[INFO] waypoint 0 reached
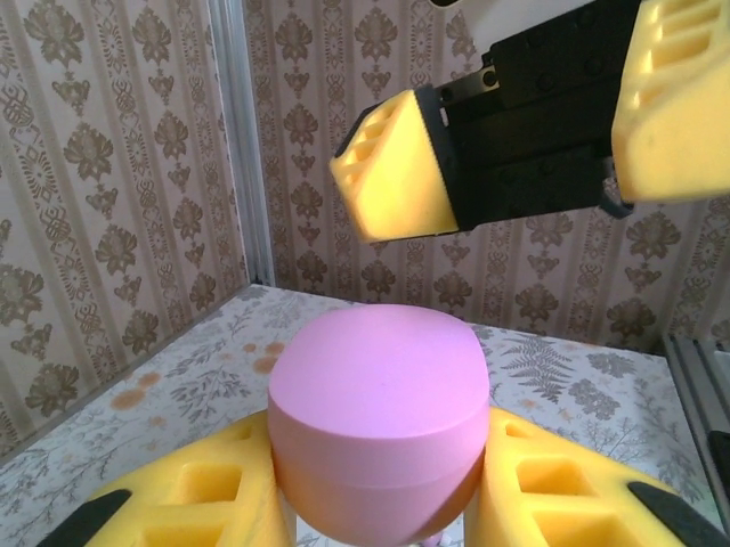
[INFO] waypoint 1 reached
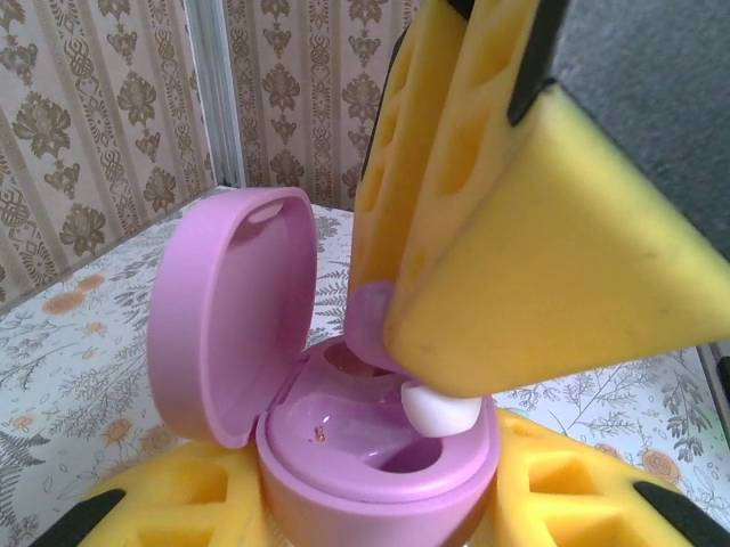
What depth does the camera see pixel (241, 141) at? Approx. 79.0 centimeters
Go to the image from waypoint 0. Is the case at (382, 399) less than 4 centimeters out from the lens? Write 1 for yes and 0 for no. 0
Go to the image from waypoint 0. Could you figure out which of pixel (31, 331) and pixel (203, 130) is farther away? Pixel (203, 130)
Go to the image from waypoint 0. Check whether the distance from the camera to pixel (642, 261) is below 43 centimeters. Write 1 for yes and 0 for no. 0
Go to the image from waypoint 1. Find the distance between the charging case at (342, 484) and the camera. Approx. 5.7 centimeters
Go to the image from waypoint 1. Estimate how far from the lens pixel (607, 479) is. Approx. 6.3 centimeters
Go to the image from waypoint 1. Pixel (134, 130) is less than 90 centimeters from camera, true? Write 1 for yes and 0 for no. 1
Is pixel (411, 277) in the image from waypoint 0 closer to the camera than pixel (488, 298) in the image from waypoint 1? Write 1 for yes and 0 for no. 0
